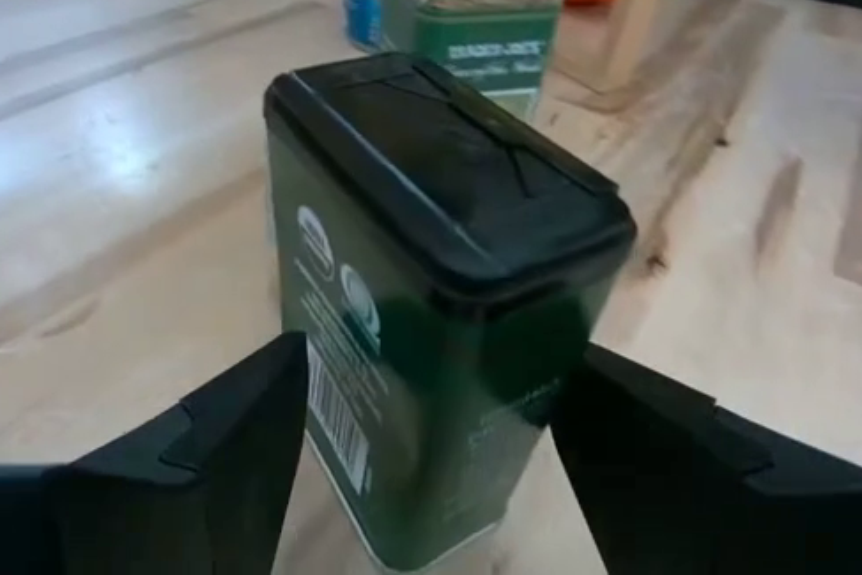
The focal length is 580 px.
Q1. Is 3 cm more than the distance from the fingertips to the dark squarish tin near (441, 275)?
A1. no

